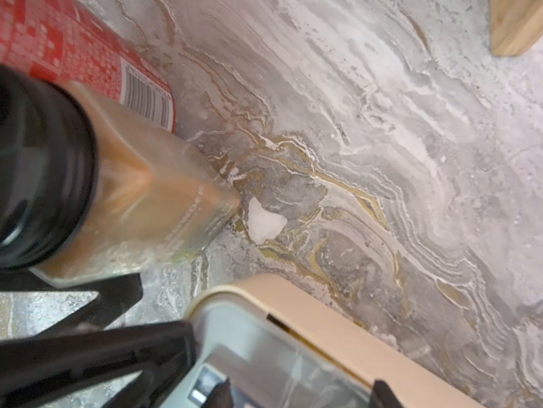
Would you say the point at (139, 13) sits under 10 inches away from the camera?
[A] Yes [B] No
A
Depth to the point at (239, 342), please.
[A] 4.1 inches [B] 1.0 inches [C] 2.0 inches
A
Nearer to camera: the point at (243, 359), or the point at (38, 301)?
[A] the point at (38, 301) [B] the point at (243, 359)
B
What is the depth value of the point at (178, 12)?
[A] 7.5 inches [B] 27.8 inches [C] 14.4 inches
A
